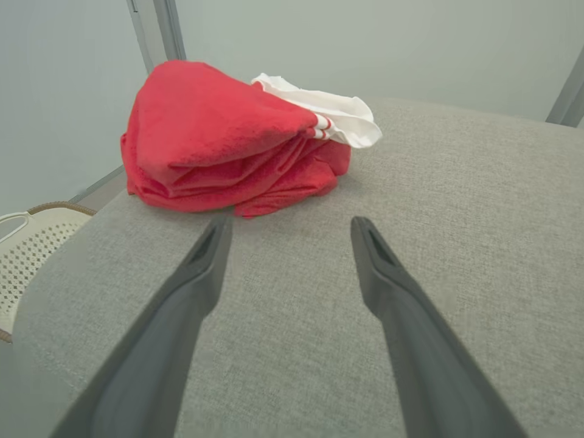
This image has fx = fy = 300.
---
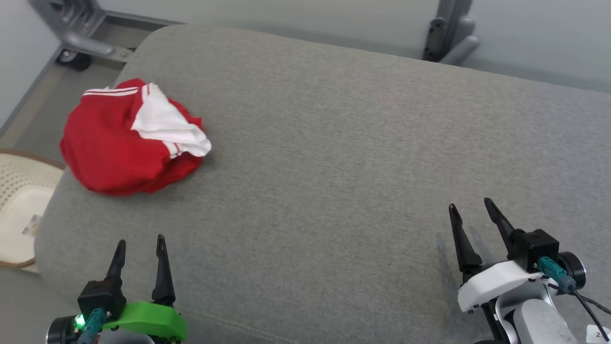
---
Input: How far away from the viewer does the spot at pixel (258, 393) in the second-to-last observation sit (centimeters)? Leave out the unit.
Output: 16.3
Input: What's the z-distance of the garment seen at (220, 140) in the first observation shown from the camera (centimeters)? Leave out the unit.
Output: 18.8
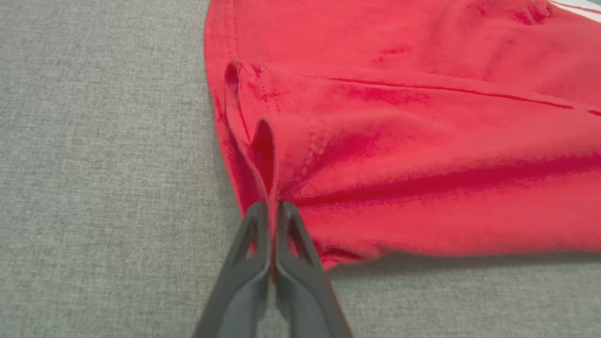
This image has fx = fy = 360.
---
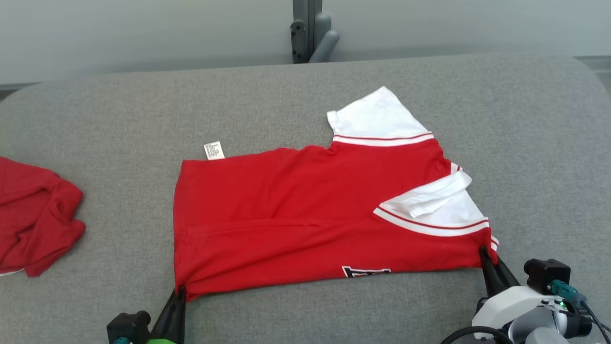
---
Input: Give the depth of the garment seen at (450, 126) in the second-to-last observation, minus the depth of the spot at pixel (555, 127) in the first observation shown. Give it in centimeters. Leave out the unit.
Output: -17.1
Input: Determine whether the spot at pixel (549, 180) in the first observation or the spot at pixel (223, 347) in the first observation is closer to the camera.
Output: spot at pixel (223, 347) in the first observation
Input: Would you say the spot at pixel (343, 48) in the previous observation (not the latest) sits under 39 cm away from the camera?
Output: Yes.
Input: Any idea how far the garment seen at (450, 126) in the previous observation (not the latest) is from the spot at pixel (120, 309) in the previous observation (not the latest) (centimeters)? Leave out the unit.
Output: 16.5
